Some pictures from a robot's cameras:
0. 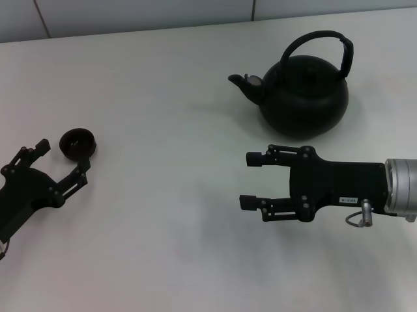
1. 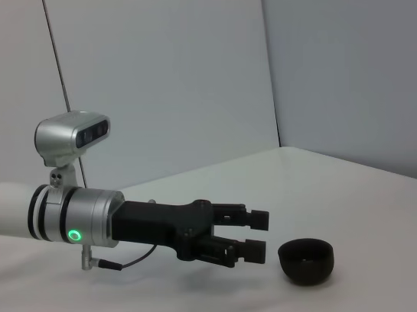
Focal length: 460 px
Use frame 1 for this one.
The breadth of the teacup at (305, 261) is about 0.048 metres.
